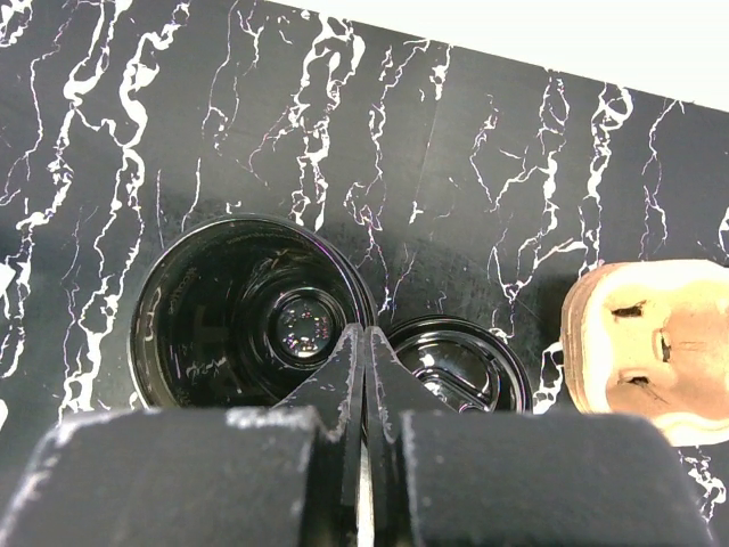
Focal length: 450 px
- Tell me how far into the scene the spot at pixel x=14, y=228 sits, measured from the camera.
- About 31.6 centimeters.
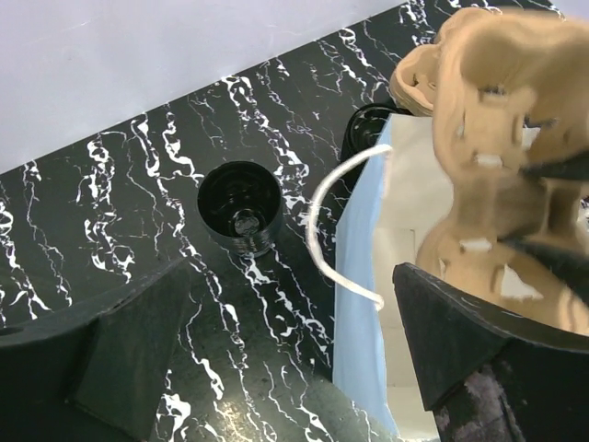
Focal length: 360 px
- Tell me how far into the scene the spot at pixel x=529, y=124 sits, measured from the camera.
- About 23.9 centimeters.
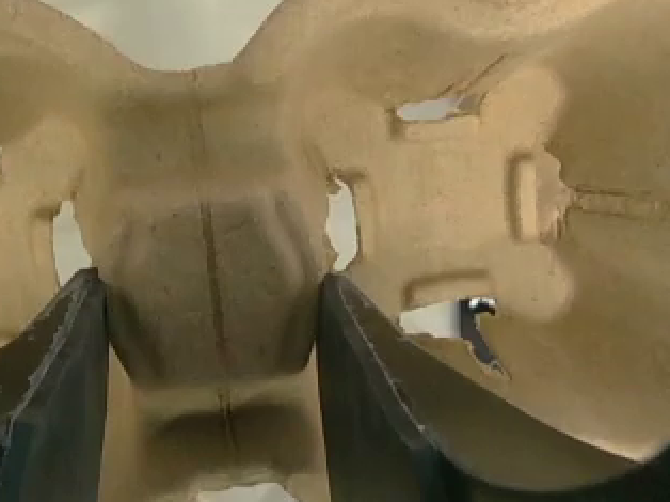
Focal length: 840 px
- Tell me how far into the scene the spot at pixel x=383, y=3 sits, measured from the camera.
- About 13.2 centimeters.
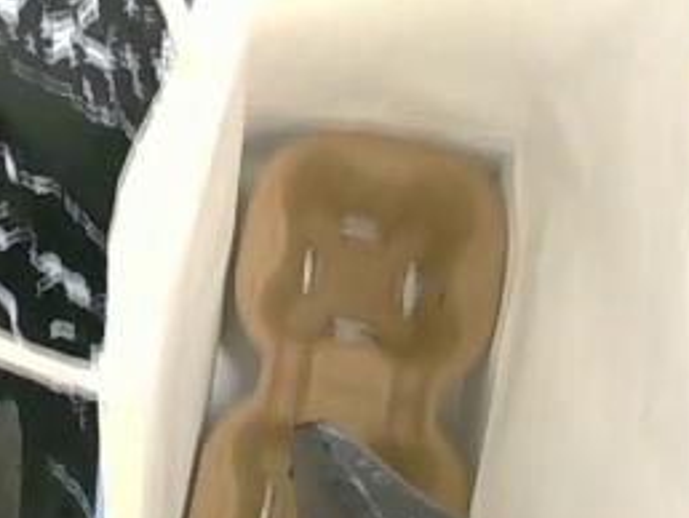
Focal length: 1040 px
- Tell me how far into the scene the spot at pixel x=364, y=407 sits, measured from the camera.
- About 41.7 centimeters.
